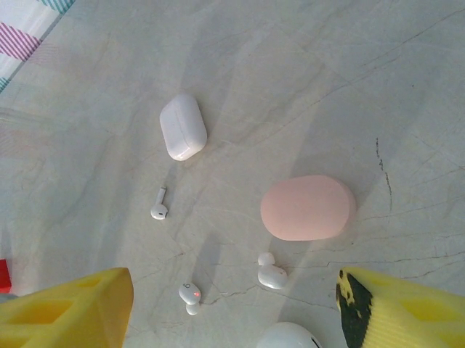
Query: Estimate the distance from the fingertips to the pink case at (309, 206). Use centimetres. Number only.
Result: 10
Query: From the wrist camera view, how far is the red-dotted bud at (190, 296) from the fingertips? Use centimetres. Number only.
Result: 17
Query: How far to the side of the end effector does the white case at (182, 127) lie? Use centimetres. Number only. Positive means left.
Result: 4
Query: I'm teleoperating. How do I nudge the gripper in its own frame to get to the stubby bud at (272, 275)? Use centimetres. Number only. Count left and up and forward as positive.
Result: (-3, -8, 8)
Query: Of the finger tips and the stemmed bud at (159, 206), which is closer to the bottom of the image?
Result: the finger tips
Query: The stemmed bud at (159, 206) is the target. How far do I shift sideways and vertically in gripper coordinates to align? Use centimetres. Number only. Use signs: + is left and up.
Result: (7, -8)
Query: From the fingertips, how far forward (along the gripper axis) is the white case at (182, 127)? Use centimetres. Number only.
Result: 18
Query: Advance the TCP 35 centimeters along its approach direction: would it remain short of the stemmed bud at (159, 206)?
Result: no
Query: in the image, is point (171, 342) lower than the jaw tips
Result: yes
